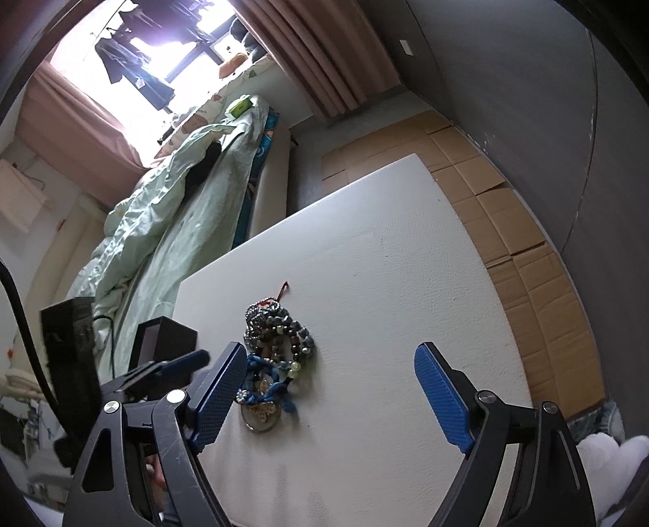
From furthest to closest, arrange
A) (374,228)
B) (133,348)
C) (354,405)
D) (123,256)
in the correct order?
(123,256) → (133,348) → (374,228) → (354,405)

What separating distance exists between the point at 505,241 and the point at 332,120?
4.439 ft

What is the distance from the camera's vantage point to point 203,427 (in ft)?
0.21

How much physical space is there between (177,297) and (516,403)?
475mm

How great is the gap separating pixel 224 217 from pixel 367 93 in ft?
4.13

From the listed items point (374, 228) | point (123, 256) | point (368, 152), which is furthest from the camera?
point (368, 152)

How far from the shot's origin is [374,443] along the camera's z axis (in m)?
0.14

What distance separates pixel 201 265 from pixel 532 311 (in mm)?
752

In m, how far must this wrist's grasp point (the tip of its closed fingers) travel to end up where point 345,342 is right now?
0.06

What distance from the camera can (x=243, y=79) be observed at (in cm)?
111.0

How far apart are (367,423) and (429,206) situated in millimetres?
181

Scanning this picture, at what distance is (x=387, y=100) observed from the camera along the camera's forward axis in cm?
121.2

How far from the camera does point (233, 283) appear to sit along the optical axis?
307 mm

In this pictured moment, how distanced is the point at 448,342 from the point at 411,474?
0.09 m

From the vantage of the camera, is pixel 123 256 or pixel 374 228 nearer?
pixel 374 228

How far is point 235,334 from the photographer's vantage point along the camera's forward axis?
0.26 meters

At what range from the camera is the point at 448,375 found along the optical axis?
8.0 centimetres

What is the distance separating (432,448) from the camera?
0.384ft

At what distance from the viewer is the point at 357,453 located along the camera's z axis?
0.14 meters

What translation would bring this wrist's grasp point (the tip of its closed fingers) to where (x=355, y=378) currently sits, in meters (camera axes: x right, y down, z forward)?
(0.018, 0.035, 0.040)

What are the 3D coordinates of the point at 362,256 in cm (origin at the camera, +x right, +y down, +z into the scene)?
(3.1, -2.0, 21.8)

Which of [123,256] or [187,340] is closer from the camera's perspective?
[187,340]

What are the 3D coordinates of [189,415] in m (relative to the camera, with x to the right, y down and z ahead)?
(-0.045, 0.045, 0.064)

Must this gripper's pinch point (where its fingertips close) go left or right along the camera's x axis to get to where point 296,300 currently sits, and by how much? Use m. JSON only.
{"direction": "left", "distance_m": 0.031}

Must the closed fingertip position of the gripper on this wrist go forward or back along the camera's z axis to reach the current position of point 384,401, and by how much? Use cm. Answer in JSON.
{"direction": "forward", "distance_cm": 2.1}

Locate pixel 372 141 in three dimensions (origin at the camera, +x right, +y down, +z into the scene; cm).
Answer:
(21.6, -66.9, 106.7)

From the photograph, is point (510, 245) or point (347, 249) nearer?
point (347, 249)
